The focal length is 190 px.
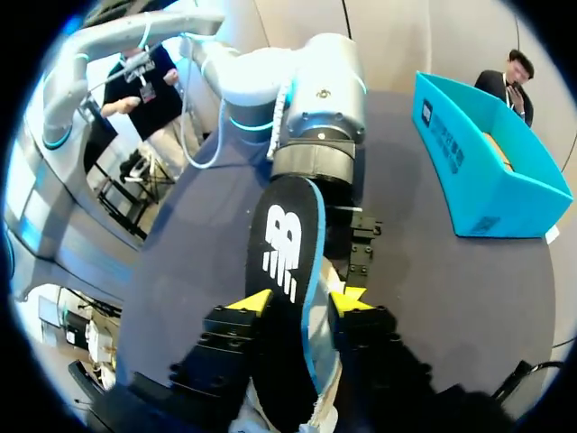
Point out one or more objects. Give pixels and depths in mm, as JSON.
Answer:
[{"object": "insole", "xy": [283, 271], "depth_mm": 116}]

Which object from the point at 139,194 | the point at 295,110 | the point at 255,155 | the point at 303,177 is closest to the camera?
the point at 303,177

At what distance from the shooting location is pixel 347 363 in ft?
0.205

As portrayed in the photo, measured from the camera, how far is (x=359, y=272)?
0.586ft

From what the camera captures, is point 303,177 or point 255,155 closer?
point 303,177

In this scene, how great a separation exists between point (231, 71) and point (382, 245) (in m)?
0.320

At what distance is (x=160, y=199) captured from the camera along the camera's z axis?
180.2 centimetres

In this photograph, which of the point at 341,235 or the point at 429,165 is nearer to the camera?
the point at 341,235

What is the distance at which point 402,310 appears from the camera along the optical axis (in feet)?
0.626

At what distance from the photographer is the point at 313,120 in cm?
17.9

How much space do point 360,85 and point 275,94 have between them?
109mm

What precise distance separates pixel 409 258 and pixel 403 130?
32.6 centimetres

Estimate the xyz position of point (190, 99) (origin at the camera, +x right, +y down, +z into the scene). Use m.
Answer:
(-1.309, -1.447, 1.625)

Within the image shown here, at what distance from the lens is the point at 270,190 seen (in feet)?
0.450

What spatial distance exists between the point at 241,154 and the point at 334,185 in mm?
377

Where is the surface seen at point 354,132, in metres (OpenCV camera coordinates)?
(0.059, -0.098, 0.186)

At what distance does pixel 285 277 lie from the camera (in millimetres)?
113

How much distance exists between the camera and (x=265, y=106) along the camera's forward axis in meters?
0.224
